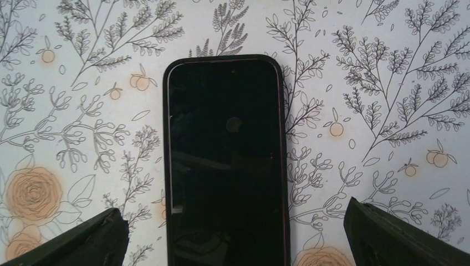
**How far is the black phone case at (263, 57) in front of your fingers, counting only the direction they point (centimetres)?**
Roughly 8.2 centimetres.

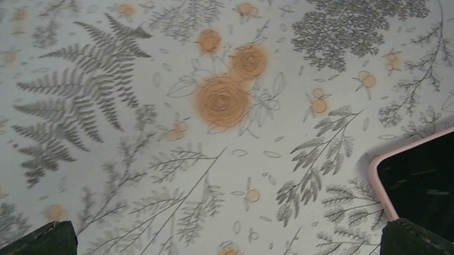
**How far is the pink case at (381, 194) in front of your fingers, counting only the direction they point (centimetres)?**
Roughly 11.9 centimetres.

